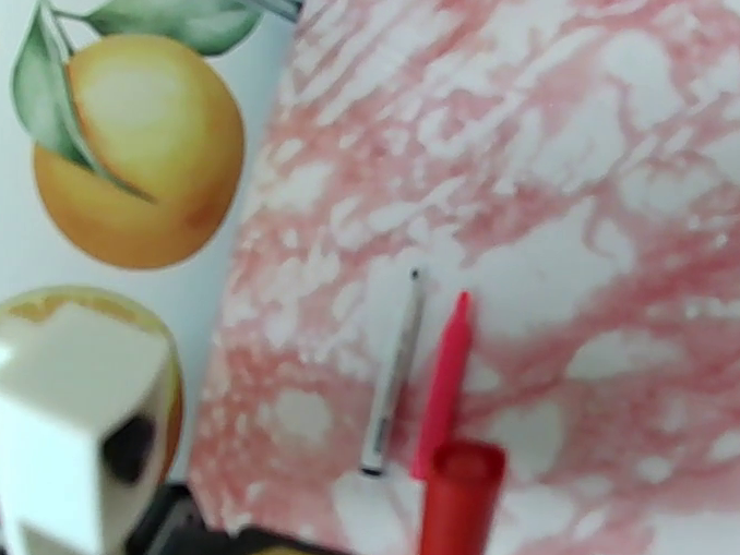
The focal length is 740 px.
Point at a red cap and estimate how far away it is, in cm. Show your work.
Pixel: (468, 470)
Endpoints: (424, 512), (489, 528)
Size in pixels = √((489 − 424)² + (528 − 512)²) = 67 px
Real size ≈ 1.4 cm
Depth = focal length × real size / size in pixels = 740 × 1.4 / 67 = 15.5 cm
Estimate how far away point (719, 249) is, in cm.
33.1
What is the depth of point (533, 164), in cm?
44.0
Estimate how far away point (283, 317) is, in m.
0.619
